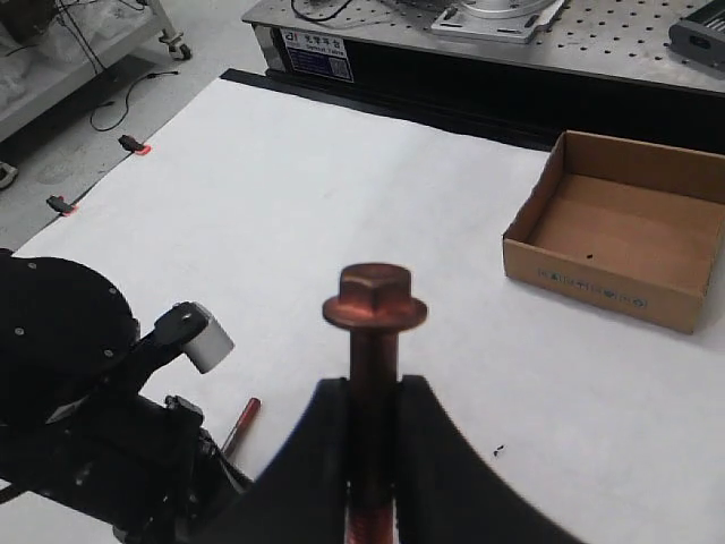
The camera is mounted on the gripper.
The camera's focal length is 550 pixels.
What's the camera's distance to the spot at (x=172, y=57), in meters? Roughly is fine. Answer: 2.35 m
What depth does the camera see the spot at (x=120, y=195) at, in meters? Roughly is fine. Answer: 0.71 m
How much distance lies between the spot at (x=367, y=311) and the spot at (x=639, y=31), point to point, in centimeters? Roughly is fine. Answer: 61 cm
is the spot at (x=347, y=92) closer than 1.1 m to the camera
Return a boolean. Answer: True
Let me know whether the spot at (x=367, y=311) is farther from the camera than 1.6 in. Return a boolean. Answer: True
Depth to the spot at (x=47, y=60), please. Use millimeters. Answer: 2211 mm
